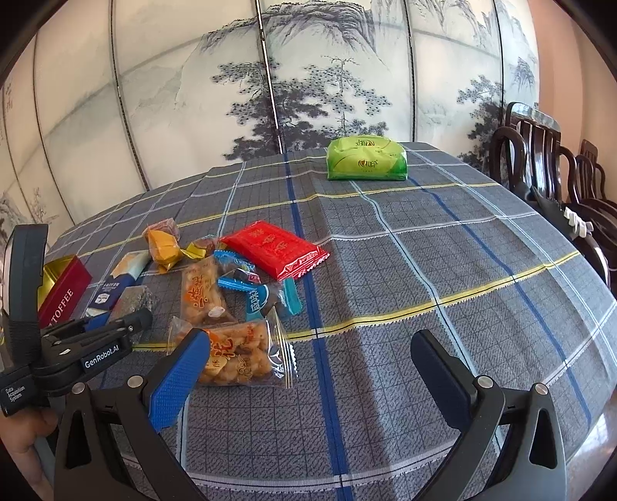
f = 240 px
Query: Is the green tissue pack located at column 366, row 158 more than 70 centimeters from where the picture was taken?
A) Yes
B) No
Result: B
Query: i need the depth for pixel column 429, row 131
A) 73 centimeters
B) 19 centimeters
C) 10 centimeters
D) 37 centimeters
Result: A
Query: How far is the green tissue pack located at column 366, row 158 away from the painted folding screen located at column 308, row 77?
A) 44 centimeters
B) 85 centimeters
C) 166 centimeters
D) 22 centimeters
Result: A
Query: closer one? pixel column 343, row 70 / pixel column 390, row 103
A) pixel column 343, row 70
B) pixel column 390, row 103
Result: A
Query: For this image, is the painted folding screen located at column 308, row 77 less than 88 centimeters away from the camera?
A) Yes
B) No
Result: A
Query: How much distance separates the camera from pixel column 270, row 90?
A) 117 centimeters
B) 56 centimeters
Result: B
